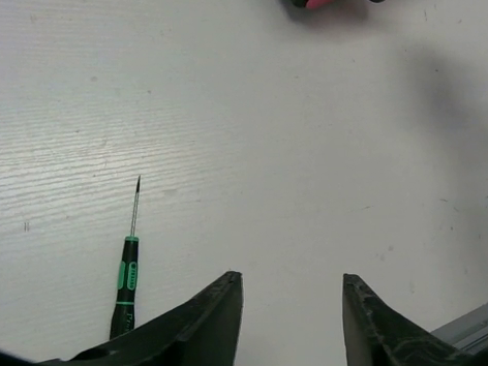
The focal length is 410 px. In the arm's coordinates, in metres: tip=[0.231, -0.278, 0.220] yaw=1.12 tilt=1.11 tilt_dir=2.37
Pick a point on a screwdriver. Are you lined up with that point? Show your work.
Screwdriver: at (128, 275)
Spot straight below the gripper: (164, 285)
Gap right in the picture ≈ -0.028 m
Gap up in the picture ≈ 0.008 m
Picture right, in the arm's axes = (cos(yaw), sin(yaw)) = (cos(1.12), sin(1.12)) = (0.436, 0.900)
Picture up, in the arm's axes = (-sin(yaw), cos(yaw)) = (-0.900, 0.436)
Move = gap right * picture right + gap up * picture up = -0.028 * (0.436, 0.900) + 0.008 * (-0.900, 0.436) = (-0.019, -0.022) m
Goal = tip + move = (0.231, -0.278) + (-0.019, -0.022) = (0.212, -0.300) m
Length of the move = sqrt((-0.019)^2 + (-0.022)^2) = 0.029 m
Lined up (within 0.02 m)? 0.029 >= 0.02, so no
